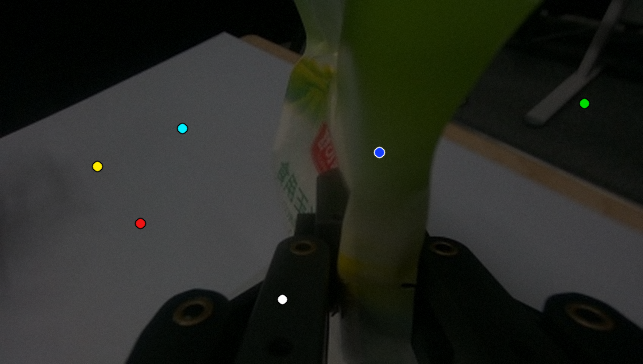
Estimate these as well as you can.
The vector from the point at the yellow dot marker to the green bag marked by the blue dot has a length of 47.1 centimeters.
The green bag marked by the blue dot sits 5.3 centimeters from the camera.
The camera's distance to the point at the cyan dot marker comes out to 44.6 centimeters.
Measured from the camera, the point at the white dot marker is 5.9 centimeters away.
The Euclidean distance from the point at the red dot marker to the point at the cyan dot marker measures 15.6 centimeters.
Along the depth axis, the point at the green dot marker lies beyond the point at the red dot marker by 94.0 centimeters.
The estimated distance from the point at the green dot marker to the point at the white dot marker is 163.9 centimeters.
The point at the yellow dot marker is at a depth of 42.0 centimeters.
